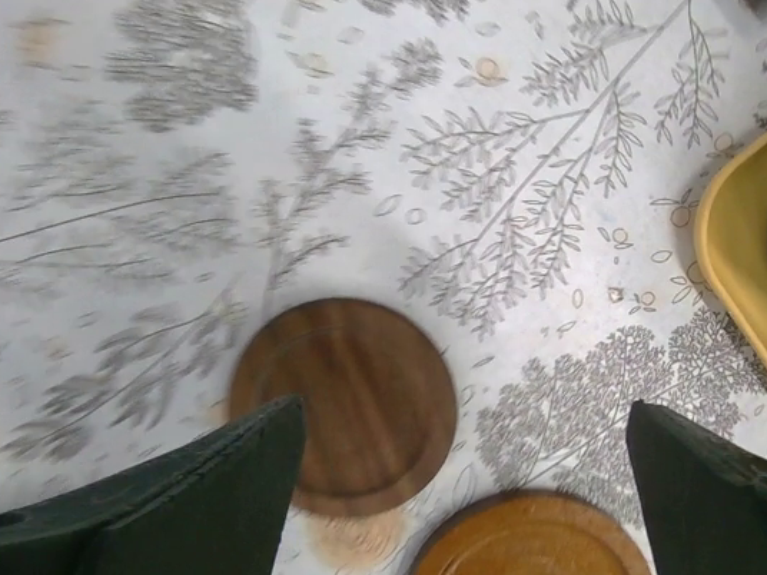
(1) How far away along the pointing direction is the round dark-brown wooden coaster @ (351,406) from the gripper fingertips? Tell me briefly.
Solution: Around 5.5 cm forward.
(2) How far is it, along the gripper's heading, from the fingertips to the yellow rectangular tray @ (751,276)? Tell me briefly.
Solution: About 10.1 cm.
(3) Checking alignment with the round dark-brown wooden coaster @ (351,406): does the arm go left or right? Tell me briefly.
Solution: Going by the photo, left.
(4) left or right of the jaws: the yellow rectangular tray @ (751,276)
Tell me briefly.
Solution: Right, I think.
